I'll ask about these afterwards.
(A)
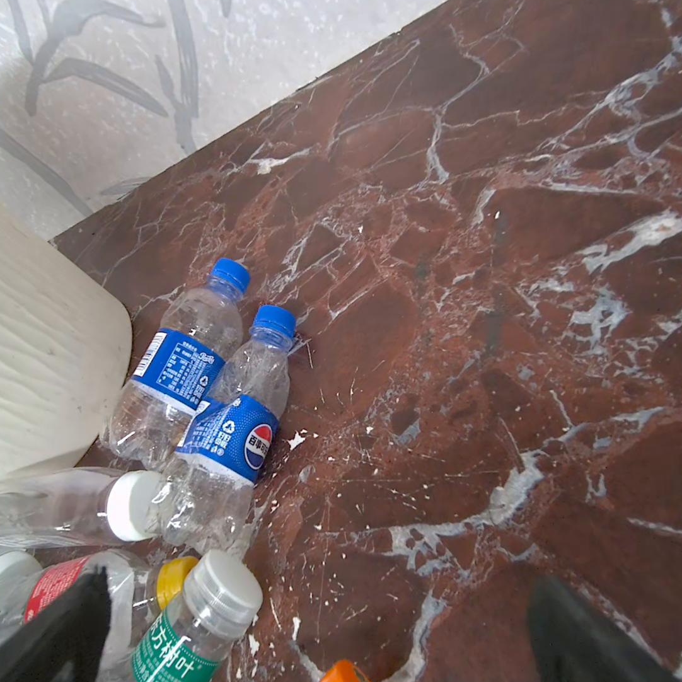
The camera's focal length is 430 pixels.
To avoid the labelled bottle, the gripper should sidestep right.
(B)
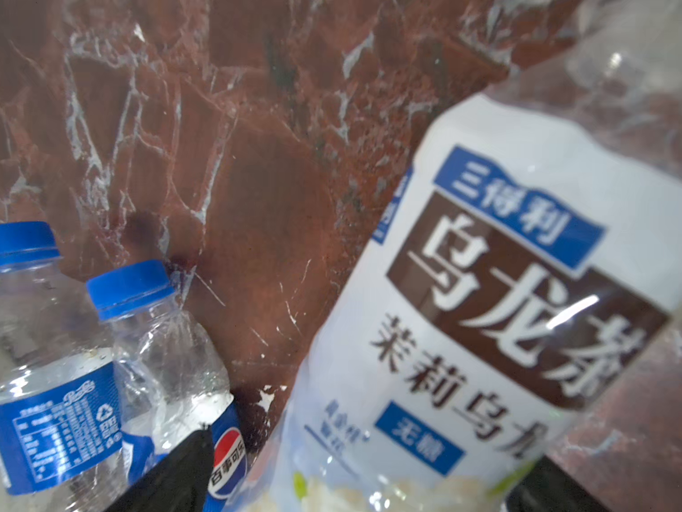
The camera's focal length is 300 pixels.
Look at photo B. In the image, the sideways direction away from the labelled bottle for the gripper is right.
